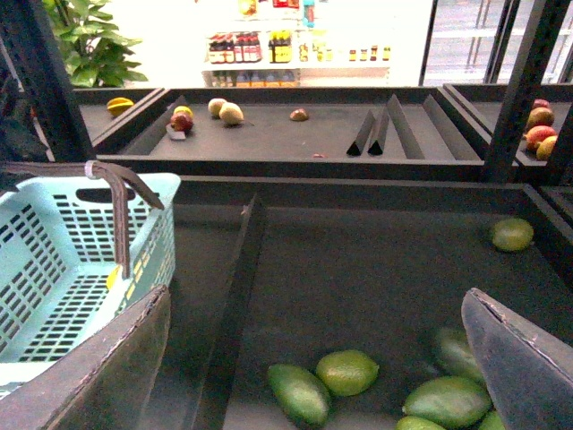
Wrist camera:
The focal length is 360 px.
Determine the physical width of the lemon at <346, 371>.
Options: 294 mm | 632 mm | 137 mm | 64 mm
64 mm
